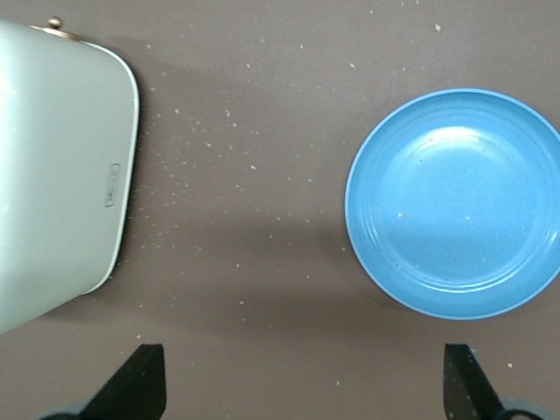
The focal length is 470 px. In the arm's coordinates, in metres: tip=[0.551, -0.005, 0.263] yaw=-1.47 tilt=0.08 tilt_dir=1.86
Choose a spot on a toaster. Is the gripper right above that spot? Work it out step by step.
Toaster: pixel (27, 194)
Where the gripper would land: (348, 216)
Offset right in the image ≈ -0.200 m
Offset up in the image ≈ 0.038 m
Image right, in the arm's axes = (cos(yaw), sin(yaw)) = (cos(-1.47), sin(-1.47)) = (0.101, -0.995)
Image up, in the arm's axes = (-sin(yaw), cos(yaw)) = (0.995, 0.101)
Move = offset right · image right + offset up · image up = -0.200 · (0.101, -0.995) + 0.038 · (0.995, 0.101) = (0.018, 0.203) m
New position = tip + move = (0.551, -0.005) + (0.018, 0.203) = (0.569, 0.198) m
Distance to move = √(0.018² + 0.203²) = 0.204 m
Lined up (within 0.02 m)? 0.204 ≥ 0.02, so no
